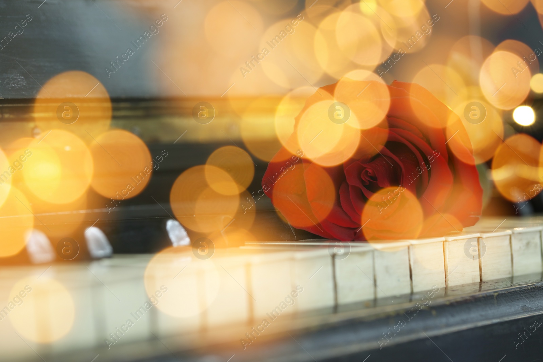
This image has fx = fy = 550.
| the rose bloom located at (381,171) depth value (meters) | 0.194 |
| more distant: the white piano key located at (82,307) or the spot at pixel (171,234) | spot at pixel (171,234) |
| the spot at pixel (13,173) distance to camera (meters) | 0.229 |
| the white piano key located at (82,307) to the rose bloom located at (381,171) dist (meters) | 0.108 |
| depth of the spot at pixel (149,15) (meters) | 0.259 |
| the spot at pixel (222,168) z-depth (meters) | 0.269 |
